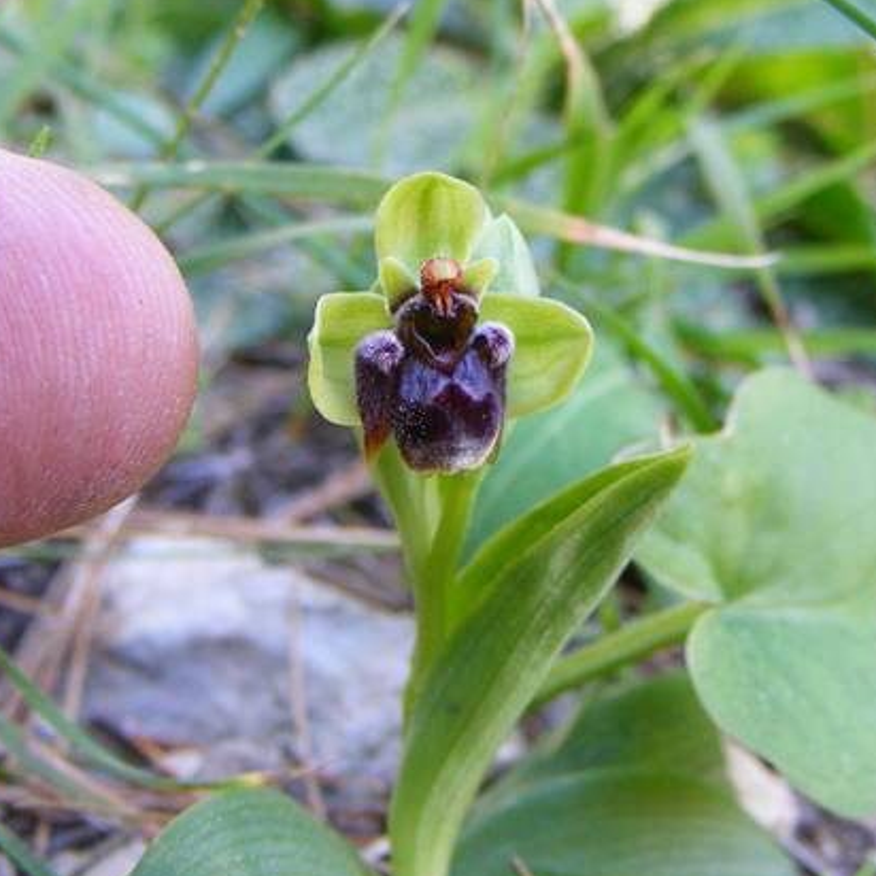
> Next: the broad green leaf at <804, 592> or the grass blade at <745, 220>, which is closer to the camera? Answer in JSON.
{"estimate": "broad green leaf"}
